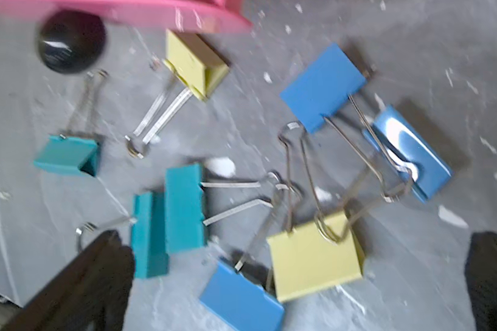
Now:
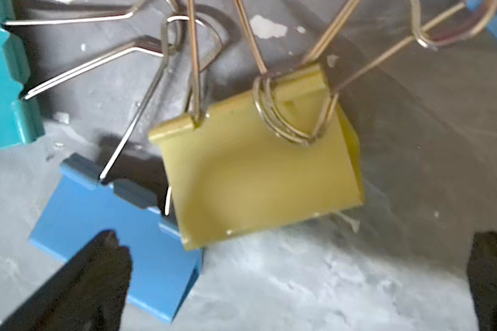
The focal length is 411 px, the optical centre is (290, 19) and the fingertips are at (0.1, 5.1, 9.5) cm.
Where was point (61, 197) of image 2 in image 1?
[215, 278]
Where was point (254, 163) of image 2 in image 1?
[313, 253]
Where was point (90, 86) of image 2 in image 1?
[232, 222]
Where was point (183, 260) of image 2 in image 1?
[275, 314]
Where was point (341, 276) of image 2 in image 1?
out of view
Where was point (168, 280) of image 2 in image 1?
[265, 327]
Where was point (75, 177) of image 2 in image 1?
[224, 266]
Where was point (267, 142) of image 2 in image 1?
[319, 242]
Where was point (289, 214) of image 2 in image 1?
[328, 281]
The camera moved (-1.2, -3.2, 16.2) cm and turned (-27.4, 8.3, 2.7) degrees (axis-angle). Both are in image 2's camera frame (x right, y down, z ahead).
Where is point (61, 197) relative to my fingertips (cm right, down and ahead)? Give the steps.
In image 1: (215, 278)
Lens distortion: small, but non-square pixels can throw off triangulation
Depth ≈ 12.9 cm
Right of the camera ≈ -7.2 cm
Down from the camera ≈ 5.2 cm
From the fingertips = (right, down, depth) - fingertips = (-7.2, 5.2, 12.9) - (0.1, 5.1, 9.5) = (-7.3, 0.1, 3.4) cm
Would closing now pinch that exact spot? no
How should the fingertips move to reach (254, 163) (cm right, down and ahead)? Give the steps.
In image 1: (313, 253)
Lens distortion: small, but non-square pixels can throw off triangulation
Depth ≈ 10.8 cm
Right of the camera ≈ -0.9 cm
Down from the camera ≈ 3.5 cm
From the fingertips = (right, down, depth) - fingertips = (-0.9, 3.5, 10.8) - (0.1, 5.1, 9.5) = (-1.0, -1.6, 1.3) cm
Would closing now pinch that exact spot? no
